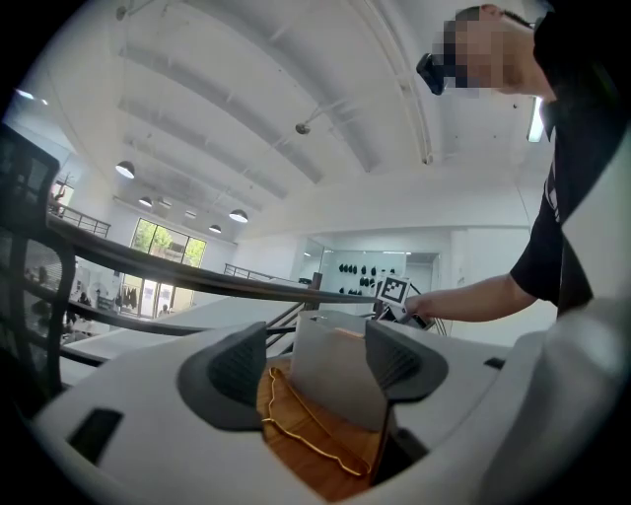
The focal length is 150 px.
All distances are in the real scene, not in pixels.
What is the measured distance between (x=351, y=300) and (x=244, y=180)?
4516 mm

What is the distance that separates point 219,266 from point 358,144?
7371 millimetres

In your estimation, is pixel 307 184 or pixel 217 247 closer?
pixel 307 184

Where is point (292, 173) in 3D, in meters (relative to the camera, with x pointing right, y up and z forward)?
(-0.618, 2.045, 3.632)

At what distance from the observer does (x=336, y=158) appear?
2.91 metres

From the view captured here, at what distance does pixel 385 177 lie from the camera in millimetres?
2598

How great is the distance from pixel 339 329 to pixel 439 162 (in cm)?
312.8

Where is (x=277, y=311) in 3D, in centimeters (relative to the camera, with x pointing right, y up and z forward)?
(-64.2, -102.3, 235.0)

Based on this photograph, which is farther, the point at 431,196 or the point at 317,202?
the point at 317,202

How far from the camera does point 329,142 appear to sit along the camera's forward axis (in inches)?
99.84

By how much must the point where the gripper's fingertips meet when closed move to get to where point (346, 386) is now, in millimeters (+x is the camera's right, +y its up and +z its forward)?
(65, -269, 165)

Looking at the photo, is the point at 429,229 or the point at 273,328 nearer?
the point at 273,328

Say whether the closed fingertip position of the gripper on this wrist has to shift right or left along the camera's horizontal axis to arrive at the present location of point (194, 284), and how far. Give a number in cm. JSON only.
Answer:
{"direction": "left", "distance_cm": 41.5}

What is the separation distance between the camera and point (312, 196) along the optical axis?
386.0cm

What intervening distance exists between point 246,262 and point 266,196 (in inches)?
106.55

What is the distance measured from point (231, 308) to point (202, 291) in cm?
163.9

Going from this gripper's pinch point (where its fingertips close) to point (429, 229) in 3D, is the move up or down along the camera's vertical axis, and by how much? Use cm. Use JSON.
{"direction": "up", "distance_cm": 38.5}

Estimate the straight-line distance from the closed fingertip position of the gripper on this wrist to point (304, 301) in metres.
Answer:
0.77

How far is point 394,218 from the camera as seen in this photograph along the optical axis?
228.9cm

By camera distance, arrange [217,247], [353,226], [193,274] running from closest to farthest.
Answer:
[193,274] → [353,226] → [217,247]

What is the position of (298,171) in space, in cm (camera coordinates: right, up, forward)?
(-44.9, 203.7, 352.4)

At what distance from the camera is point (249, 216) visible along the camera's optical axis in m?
6.11

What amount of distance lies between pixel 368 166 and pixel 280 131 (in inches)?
76.70

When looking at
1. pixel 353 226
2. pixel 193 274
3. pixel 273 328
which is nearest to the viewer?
pixel 193 274

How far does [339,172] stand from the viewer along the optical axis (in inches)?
130.26

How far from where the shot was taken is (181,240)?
537.7 centimetres

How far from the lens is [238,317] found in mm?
1815
